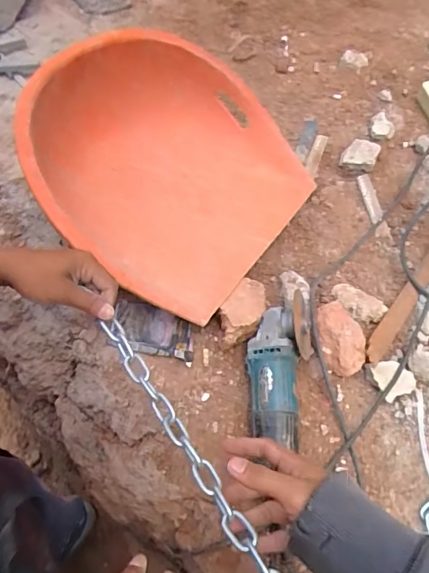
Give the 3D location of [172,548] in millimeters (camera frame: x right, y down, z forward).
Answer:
(-63, 394, 702)

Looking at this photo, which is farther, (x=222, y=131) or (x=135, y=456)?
(x=222, y=131)

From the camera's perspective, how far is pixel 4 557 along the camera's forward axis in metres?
0.42

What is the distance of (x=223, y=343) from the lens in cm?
70.1

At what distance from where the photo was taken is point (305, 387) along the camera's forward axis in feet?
2.26

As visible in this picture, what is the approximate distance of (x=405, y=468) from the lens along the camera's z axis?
0.64 meters

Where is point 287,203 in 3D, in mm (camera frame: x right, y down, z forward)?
(127, -144, 798)

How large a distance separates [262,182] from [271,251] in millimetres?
129

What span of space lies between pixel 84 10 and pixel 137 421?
84.3cm

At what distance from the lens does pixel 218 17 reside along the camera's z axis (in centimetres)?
105.8

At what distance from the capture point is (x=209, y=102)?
843 millimetres

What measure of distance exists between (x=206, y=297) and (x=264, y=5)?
829 millimetres

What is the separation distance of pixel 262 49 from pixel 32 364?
837mm

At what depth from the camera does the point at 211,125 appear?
2.809 feet

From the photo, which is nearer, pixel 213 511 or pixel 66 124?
pixel 213 511

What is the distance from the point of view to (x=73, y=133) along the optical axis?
2.511ft

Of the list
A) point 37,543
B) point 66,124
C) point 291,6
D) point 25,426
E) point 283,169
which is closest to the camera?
point 37,543

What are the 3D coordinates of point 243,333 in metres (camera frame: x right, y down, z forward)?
(0.042, 0.068, 0.671)

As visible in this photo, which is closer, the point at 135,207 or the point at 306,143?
the point at 135,207

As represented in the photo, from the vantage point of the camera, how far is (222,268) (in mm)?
712

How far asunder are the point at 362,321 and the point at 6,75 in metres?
0.79

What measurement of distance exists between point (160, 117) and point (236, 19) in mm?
404

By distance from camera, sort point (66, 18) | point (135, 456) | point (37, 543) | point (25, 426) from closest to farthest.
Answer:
point (37, 543)
point (135, 456)
point (66, 18)
point (25, 426)
